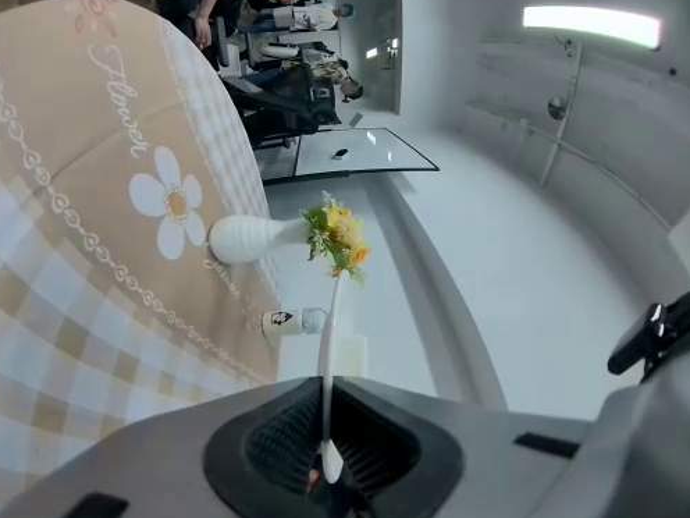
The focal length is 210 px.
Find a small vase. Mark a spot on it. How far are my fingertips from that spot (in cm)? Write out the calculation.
Where the fingertips would meet: pixel (336, 365), depth ≈ 11.0 cm
Small vase: pixel (238, 238), depth ≈ 39.0 cm
Ahead = object depth - fingertip depth = 39.0 - 11.0 = 28.0 cm
Right of the fingertips ≈ -17.0 cm
Down from the fingertips ≈ -11.2 cm
Straight-line distance = √(ahead² + right² + down²) = √(28.0² + (-17.0)² + (-11.2)²) = 34.6 cm
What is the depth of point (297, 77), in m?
1.178
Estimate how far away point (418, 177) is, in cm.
141.0
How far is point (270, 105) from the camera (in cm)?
92.7
